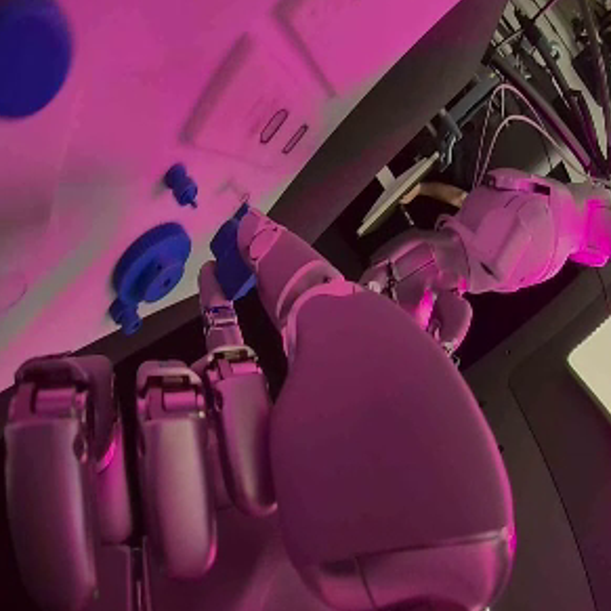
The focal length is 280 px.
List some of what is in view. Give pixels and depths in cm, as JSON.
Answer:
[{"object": "disc", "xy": [152, 265], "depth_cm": 16.6}]

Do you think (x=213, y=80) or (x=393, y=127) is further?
(x=393, y=127)

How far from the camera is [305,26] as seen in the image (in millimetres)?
114

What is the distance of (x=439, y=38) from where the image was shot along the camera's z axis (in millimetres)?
243

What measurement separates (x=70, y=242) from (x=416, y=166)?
1584 mm

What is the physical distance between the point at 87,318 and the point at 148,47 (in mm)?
157

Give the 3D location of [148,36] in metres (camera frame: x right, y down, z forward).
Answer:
(-0.051, -0.074, 0.071)

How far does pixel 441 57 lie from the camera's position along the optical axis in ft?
0.951

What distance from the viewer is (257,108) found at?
0.142 meters

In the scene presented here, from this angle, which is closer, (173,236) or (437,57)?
(173,236)

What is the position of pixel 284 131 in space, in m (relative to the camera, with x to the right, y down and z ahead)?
(-0.013, -0.097, 0.183)

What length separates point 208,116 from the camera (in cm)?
12.0

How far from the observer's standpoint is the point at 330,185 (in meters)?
0.412

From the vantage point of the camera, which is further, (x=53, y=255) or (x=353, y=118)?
(x=353, y=118)

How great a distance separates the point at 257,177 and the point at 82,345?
0.180 meters

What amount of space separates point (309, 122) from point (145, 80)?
5.51 inches

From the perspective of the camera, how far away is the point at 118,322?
0.187 meters

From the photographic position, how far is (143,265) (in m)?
0.160
